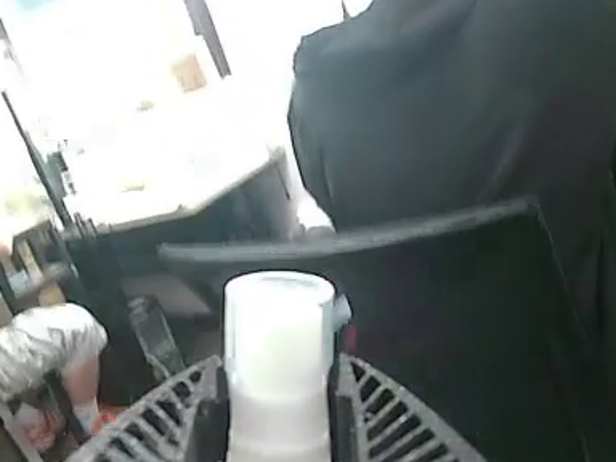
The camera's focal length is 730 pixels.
> How far away does the point at (316, 398) sit from the point where this was shot?
13.0 cm.
> the camera and the point at (451, 390) more than 30 cm apart? Yes or no?
Yes.
> delta depth the point at (68, 371) vs the point at (435, 361)?
116.9 cm.
> Can you tell if the point at (403, 90) is more than 100 cm away from the camera? Yes or no?
No.
> Okay, the point at (140, 76) versus the point at (581, 79): which one's closer to the camera?
The point at (581, 79).
